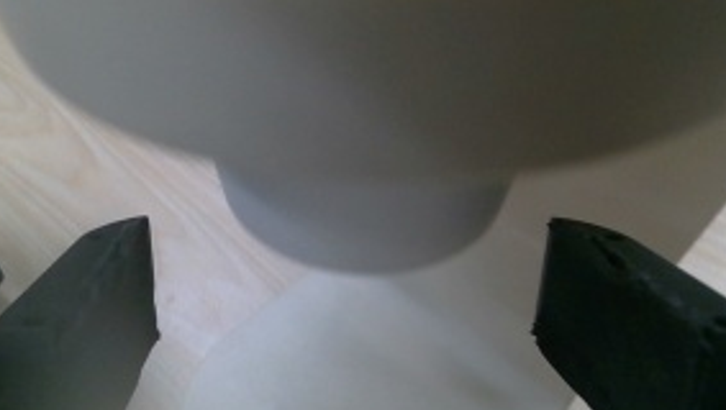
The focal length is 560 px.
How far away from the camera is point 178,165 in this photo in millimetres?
286

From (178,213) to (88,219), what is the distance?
0.147 feet

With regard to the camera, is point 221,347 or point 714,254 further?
point 714,254

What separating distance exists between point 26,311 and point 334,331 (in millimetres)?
154

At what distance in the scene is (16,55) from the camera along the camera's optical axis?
0.35 m

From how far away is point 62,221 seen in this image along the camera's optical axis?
0.26 meters

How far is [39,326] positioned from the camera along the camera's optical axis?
0.203 ft

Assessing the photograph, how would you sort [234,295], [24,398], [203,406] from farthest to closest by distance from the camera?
1. [234,295]
2. [203,406]
3. [24,398]

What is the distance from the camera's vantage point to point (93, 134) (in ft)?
0.99

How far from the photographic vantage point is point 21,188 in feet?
0.89

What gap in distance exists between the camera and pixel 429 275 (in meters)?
0.21

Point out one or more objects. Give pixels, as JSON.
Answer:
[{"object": "lowest cup", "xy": [363, 219]}]

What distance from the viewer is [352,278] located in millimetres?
227

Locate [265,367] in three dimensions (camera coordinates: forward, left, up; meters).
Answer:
(0.200, 0.036, -0.060)

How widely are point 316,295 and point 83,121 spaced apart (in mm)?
189

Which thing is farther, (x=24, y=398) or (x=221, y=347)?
(x=221, y=347)

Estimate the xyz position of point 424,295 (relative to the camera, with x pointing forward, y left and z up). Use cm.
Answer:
(21.9, -2.3, -3.5)

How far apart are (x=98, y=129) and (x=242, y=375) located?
0.608ft
